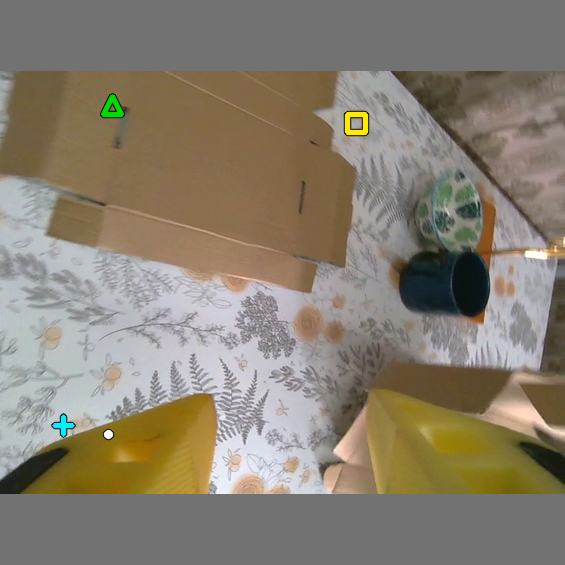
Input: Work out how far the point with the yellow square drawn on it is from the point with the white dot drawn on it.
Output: around 0.480 m
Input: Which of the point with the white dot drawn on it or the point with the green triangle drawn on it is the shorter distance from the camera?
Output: the point with the white dot drawn on it
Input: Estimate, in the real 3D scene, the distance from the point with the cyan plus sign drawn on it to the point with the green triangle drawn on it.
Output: around 0.271 m
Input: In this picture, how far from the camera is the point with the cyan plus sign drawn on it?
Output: around 0.279 m
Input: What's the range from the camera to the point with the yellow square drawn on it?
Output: around 0.461 m
